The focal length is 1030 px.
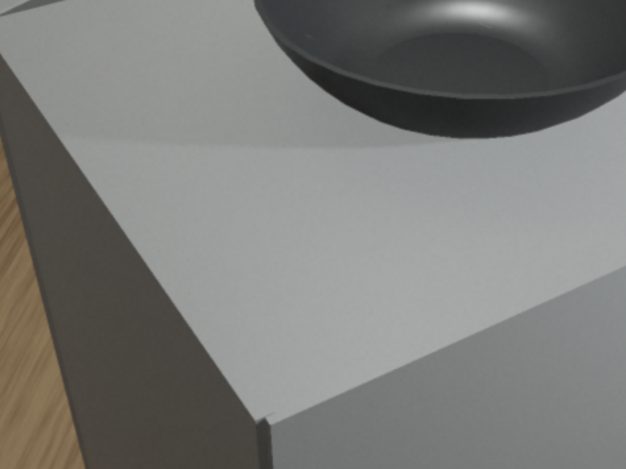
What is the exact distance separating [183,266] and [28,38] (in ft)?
0.64

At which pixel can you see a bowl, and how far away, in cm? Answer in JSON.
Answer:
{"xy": [472, 25], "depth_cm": 49.6}

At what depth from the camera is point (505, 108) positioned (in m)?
0.37

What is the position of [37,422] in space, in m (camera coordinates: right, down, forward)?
(-0.249, 0.170, 0.926)

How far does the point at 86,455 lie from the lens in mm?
746

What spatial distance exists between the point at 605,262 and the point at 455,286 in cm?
5.6

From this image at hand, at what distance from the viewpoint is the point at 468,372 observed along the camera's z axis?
353 millimetres

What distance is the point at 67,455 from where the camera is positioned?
0.90 metres

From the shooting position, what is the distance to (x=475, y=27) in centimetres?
49.5

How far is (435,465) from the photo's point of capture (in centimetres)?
37.7

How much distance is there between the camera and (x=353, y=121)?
441mm

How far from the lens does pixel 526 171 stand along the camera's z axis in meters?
0.41

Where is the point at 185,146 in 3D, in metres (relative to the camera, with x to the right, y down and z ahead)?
(-0.053, -0.036, 0.429)
